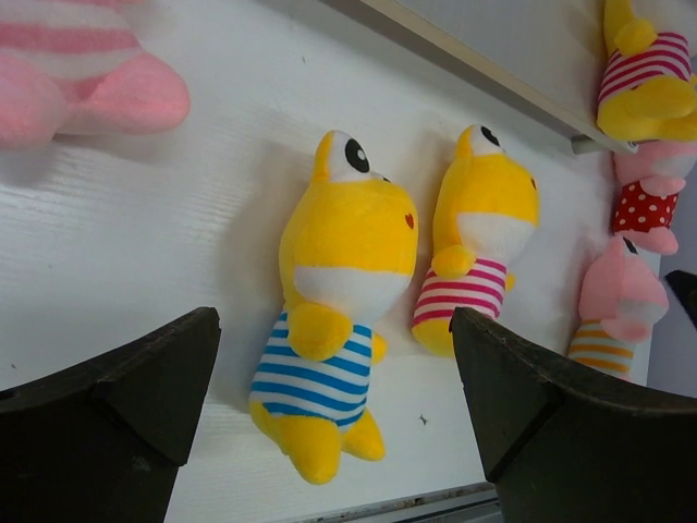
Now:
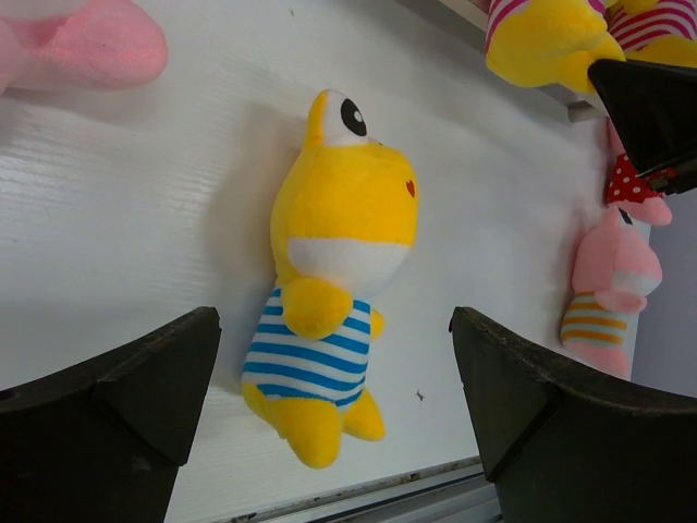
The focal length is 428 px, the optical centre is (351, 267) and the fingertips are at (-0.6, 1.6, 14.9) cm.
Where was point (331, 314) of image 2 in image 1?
[332, 337]
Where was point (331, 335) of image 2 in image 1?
[333, 357]
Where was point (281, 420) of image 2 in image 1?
[284, 437]
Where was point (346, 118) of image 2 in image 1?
[350, 156]
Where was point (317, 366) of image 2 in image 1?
[319, 387]
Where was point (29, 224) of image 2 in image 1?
[63, 252]
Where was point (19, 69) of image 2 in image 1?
[63, 119]
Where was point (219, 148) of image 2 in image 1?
[234, 183]
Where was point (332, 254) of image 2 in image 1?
[334, 281]
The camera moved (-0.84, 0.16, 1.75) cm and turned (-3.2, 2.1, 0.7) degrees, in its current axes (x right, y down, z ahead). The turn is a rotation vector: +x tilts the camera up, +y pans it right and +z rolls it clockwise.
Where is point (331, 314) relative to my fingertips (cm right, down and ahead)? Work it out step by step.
In image 1: (332, 337)
Lens distortion: small
Without the rotation = (332, 337) rotated by (3.2, -2.1, -0.7) degrees = (317, 313)
Shift in x = 317 − 331 = -14 px
Pixels from centre = 317 − 351 = -34 px
Depth = (focal length × move right − pixels from centre × move ahead) / shift = (428 × (-0.84) − (-34) × 1.75) / (-14) = (-359.52 − (-59.5)) / (-14) = -300.02 / (-14) = 21.4 cm
Right of the camera = (x − centre x) × depth / focal length = (331 − 351) × 21.4 / 428 = -1.0 cm
Down from the camera = (y − centre y) × depth / focal length = (314 − 267) × 21.4 / 428 = 2.4 cm
From the fingertips = (right, down, depth) − fingertips = (-1.0, 2.4, 21.4) − (-0.6, 1.6, 14.9) = (-0.4, 0.8, 6.5) cm
Between the fingers? no
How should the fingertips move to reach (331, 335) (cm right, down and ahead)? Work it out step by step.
In image 1: (333, 357)
Lens distortion: small
Without the rotation = (333, 357) rotated by (3.2, -2.1, -0.7) degrees = (318, 333)
Shift in x = 318 − 331 = -13 px
Pixels from centre = 318 − 351 = -33 px
Depth = (focal length × move right − pixels from centre × move ahead) / shift = (428 × (-0.84) − (-33) × 1.75) / (-13) = (-359.52 − (-57.75)) / (-13) = -301.77 / (-13) = 23.2 cm
Right of the camera = (x − centre x) × depth / focal length = (331 − 351) × 23.2 / 428 = -1.1 cm
Down from the camera = (y − centre y) × depth / focal length = (335 − 267) × 23.2 / 428 = 3.7 cm
From the fingertips = (right, down, depth) − fingertips = (-1.1, 3.7, 23.2) − (-0.6, 1.6, 14.9) = (-0.5, 2.1, 8.3) cm
Between the fingers? no
